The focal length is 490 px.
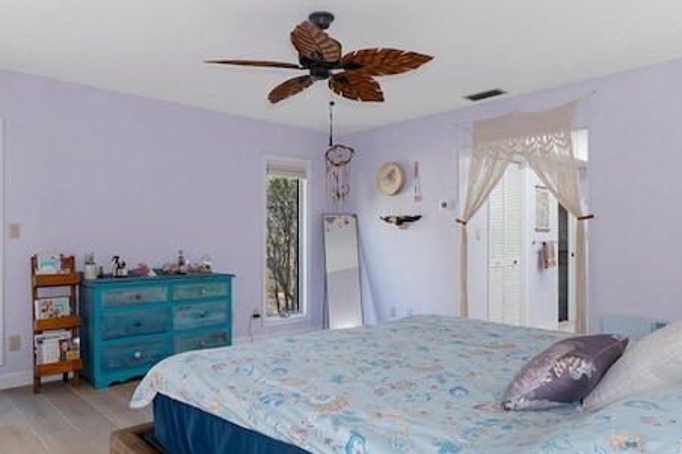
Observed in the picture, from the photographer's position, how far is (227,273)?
197 inches

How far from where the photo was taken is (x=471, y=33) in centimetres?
321

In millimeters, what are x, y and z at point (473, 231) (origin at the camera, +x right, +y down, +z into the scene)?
(1337, 49, 5046)

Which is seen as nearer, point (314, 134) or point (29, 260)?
point (29, 260)

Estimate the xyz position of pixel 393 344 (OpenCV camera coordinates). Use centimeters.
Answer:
(25, 58, 242)

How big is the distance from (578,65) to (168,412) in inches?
145

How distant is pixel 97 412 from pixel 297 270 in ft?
9.70

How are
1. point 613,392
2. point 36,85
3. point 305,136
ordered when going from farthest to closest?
point 305,136, point 36,85, point 613,392

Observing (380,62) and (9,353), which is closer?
(380,62)

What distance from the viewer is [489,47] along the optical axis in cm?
344

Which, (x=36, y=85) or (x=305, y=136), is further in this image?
(x=305, y=136)

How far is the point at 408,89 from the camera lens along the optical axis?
437cm

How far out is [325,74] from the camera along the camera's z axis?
277cm

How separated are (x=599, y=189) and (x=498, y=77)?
1.24 metres

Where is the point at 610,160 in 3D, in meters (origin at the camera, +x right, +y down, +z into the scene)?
(2.17, -0.53, 4.05)

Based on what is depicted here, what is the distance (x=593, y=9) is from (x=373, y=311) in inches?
154

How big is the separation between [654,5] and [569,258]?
442 cm

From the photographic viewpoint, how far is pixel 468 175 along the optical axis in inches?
196

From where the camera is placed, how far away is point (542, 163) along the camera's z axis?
4339 mm

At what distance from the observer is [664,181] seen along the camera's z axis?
376cm

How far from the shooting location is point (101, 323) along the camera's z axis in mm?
3855

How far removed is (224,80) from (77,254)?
76.6 inches

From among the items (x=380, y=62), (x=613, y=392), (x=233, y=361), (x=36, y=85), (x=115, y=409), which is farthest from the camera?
(x=36, y=85)
